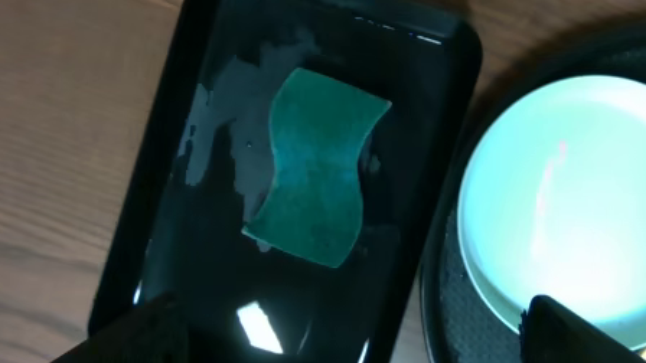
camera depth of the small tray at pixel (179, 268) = 13 inches
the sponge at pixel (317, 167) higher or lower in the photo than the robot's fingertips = higher
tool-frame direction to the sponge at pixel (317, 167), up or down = down
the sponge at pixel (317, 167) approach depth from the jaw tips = 8 inches
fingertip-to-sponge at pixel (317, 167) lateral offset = 1 inch to the left
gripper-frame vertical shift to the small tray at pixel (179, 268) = down: 6 inches
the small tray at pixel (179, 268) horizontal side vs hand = left
